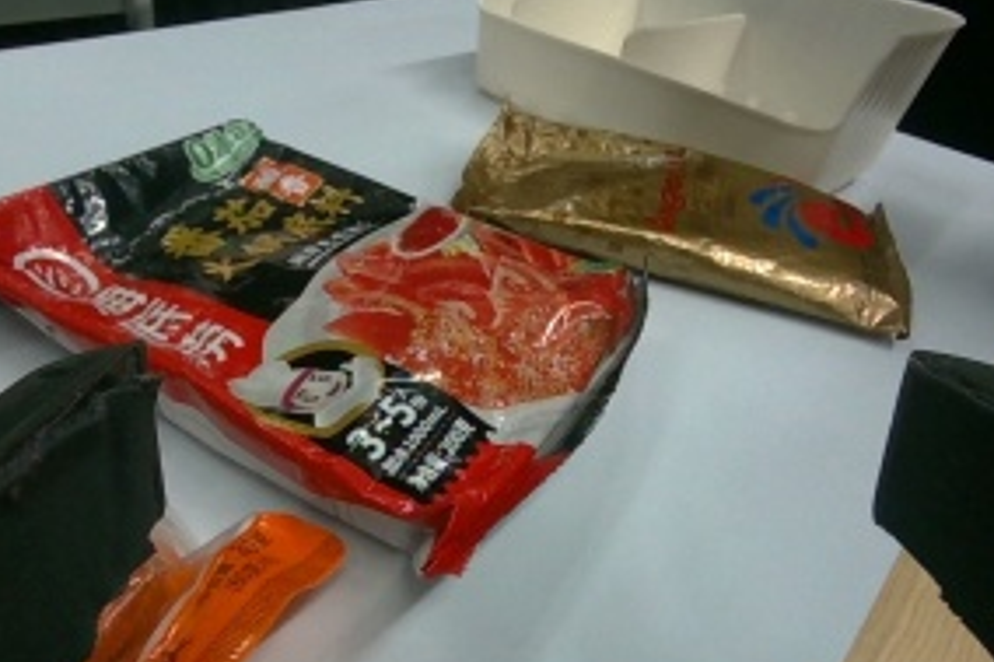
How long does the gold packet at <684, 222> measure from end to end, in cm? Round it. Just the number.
19
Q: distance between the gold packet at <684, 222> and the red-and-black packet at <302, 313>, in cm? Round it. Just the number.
18
